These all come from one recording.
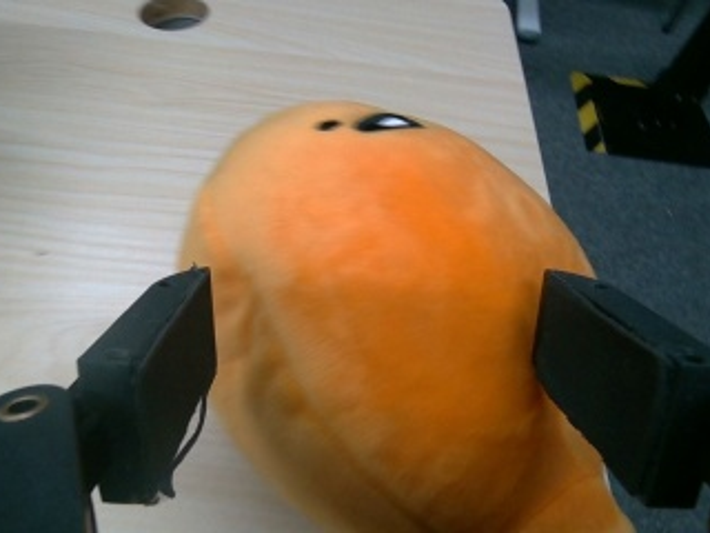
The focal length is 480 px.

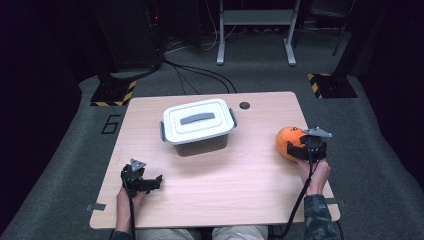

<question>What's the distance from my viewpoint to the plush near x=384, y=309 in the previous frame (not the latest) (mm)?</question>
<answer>100 mm</answer>
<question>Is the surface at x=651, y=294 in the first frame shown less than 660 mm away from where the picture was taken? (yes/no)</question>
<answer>no</answer>
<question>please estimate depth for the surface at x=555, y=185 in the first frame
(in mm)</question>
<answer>1199 mm</answer>
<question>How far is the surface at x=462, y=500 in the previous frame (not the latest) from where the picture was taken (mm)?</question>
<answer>99 mm</answer>
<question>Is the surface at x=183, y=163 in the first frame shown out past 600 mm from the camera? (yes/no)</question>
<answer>no</answer>
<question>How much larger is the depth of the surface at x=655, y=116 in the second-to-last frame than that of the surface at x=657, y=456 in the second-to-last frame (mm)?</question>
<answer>1309 mm</answer>
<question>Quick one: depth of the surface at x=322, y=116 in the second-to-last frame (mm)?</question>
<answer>122 mm</answer>
